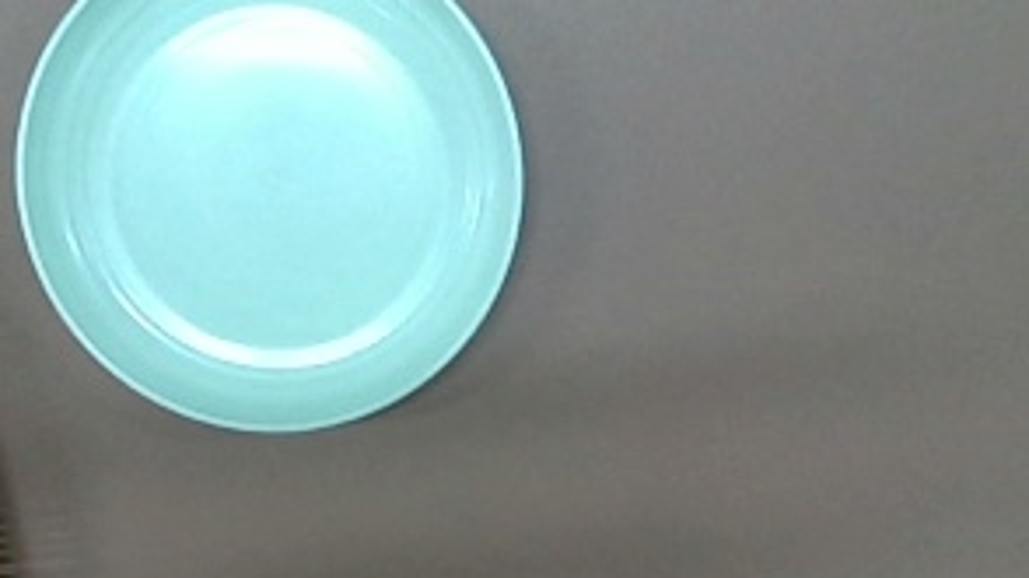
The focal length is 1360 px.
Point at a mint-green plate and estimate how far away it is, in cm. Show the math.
Position in the image: (267, 148)
Edge pixels: (19, 173), (519, 173)
Apparent size = 519 - 19 = 500 px
True size ~ 19.6 cm
Distance from the camera = focal length * true size / apparent size = 1360 * 19.6 / 500 = 53.3 cm
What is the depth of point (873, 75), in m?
0.528
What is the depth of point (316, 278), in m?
0.551
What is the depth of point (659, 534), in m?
0.572
